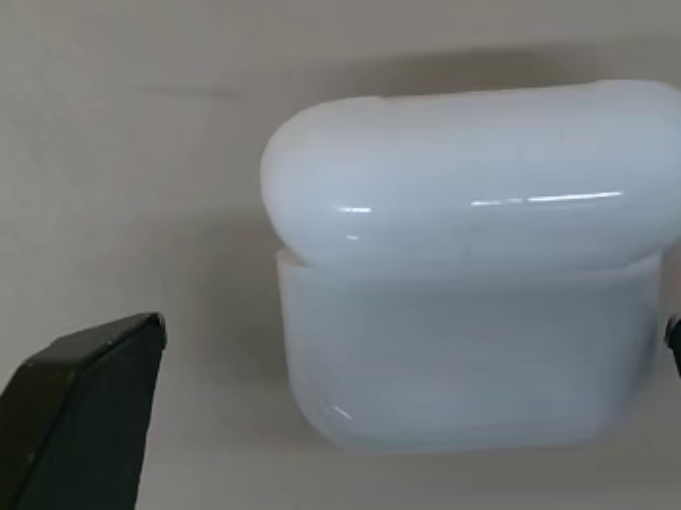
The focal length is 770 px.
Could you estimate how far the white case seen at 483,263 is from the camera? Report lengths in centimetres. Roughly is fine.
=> 9 cm
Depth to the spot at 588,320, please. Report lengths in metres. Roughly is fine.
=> 0.09 m
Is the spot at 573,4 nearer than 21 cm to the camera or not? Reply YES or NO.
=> YES
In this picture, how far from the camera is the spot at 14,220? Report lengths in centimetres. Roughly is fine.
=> 11 cm
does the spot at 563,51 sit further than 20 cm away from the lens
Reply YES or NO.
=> NO
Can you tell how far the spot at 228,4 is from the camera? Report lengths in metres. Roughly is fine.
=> 0.10 m
